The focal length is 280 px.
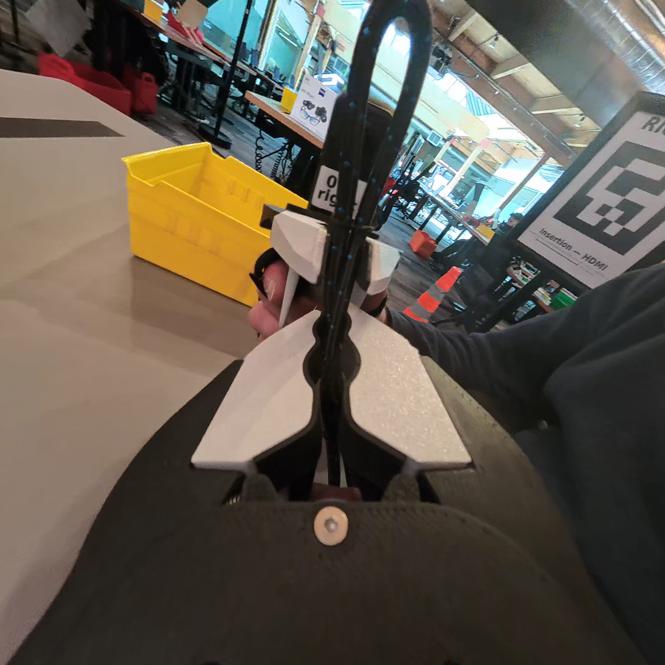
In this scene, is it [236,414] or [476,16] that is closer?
[236,414]

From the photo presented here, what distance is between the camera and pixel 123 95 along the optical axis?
205.1 cm

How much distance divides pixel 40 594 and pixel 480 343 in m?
0.430

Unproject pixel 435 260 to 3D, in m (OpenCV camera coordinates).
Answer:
(1.687, -1.182, 4.567)

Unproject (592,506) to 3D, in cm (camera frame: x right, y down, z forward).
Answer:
(19.1, 12.8, 20.5)

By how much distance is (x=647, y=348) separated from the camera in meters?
0.245

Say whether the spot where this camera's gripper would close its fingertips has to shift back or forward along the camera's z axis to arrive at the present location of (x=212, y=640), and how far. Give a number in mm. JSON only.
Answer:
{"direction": "back", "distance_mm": 105}

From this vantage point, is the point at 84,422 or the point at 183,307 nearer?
the point at 84,422

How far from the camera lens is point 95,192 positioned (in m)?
0.372

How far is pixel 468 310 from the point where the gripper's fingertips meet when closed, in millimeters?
2715

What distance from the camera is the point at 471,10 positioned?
435.0 centimetres

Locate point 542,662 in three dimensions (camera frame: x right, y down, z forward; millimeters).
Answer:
(27, 43, 36)

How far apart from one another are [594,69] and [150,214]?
15.675ft

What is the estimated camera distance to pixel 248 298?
1.157 feet

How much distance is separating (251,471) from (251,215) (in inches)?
19.00

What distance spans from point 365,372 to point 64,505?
0.199m

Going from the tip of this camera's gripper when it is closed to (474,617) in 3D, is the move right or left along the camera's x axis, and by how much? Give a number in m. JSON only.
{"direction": "right", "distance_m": 0.020}

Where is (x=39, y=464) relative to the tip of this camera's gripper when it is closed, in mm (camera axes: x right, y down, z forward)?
(-175, 89, 24)

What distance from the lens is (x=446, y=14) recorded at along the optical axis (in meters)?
4.925

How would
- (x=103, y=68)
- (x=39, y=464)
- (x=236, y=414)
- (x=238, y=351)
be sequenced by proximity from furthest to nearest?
(x=103, y=68) > (x=238, y=351) > (x=39, y=464) > (x=236, y=414)

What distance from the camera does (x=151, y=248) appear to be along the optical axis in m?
0.312

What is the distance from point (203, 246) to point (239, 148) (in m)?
4.146

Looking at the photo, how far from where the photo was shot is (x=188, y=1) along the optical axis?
8.133ft

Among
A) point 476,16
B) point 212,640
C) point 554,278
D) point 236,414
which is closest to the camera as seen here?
point 212,640

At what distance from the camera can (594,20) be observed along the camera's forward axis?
250.6 centimetres

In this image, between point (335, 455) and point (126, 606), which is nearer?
point (126, 606)

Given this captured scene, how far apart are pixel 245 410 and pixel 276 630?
1.76 inches
